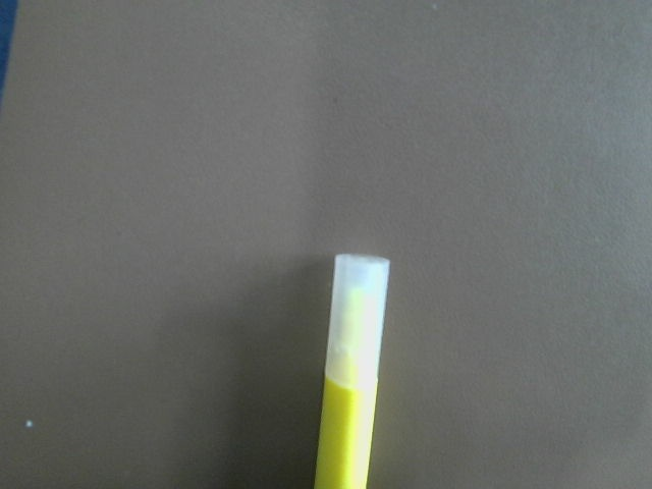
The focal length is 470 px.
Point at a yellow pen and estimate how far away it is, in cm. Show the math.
Pixel: (361, 277)
Edges: (325, 370), (377, 375)
Size in the image = √((377 − 325)² + (375 − 370)²) = 52 px
Actual size ≈ 1.5 cm
Depth = focal length × actual size / size in the image = 470 × 1.5 / 52 = 13.6 cm
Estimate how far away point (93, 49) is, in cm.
13.1
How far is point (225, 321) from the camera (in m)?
0.141
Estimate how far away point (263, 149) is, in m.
0.135
